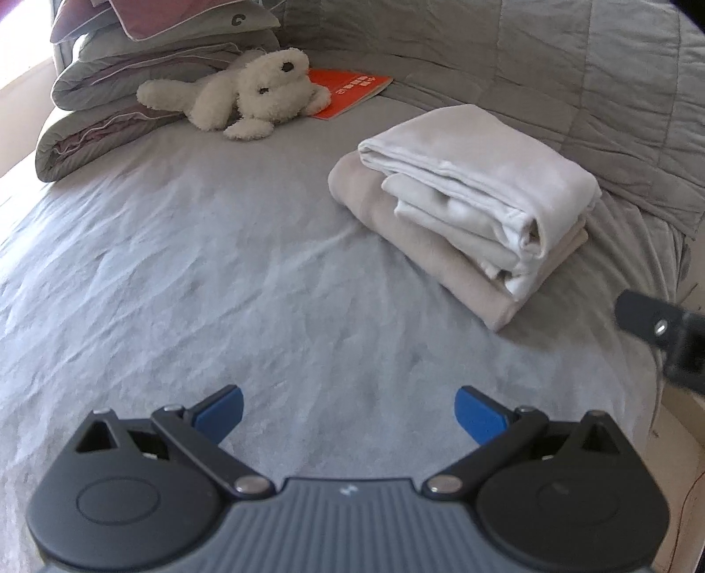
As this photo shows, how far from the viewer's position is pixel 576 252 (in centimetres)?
29.3

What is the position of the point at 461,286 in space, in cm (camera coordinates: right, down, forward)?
(8.6, -1.8, 23.9)

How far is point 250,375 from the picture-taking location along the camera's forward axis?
8.43 inches

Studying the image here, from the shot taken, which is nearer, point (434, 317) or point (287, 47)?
point (434, 317)

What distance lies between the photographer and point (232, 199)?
32.9 cm

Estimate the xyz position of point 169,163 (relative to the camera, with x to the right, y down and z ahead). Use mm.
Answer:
(-255, -209, 388)

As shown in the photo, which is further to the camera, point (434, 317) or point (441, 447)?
point (434, 317)

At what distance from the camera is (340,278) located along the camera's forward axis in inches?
10.33

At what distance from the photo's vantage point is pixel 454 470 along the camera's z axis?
65 mm

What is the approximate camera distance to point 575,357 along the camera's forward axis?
220mm

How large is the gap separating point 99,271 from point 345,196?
0.895 feet

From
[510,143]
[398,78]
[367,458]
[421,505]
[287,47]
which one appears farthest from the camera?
[287,47]

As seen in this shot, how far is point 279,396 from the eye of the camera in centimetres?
20.5

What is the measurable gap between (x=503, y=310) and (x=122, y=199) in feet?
1.510

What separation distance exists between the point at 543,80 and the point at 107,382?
66.4 centimetres

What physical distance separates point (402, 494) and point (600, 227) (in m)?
0.414

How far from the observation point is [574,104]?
341mm

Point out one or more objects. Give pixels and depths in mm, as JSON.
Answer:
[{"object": "grey bedsheet", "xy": [176, 265], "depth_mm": 279}, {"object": "orange booklet", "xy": [353, 91], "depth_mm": 475}, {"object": "plush toy", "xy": [251, 95], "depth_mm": 395}]
